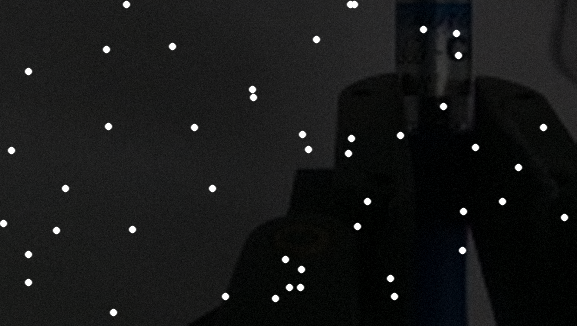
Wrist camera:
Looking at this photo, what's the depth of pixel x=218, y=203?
13.5 centimeters
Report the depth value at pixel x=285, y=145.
14.4 centimeters
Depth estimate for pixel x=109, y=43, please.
12.3 centimeters
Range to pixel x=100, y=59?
12.2 centimeters
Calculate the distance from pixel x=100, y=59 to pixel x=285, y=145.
4.1 centimeters
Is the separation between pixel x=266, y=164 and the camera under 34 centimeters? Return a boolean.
true
